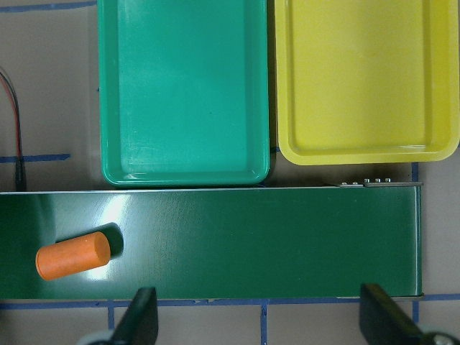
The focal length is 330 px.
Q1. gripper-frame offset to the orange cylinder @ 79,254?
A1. Left by 8.4 in, down by 3.2 in and forward by 10.8 in.

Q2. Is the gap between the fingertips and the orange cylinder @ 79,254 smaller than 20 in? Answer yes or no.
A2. Yes.

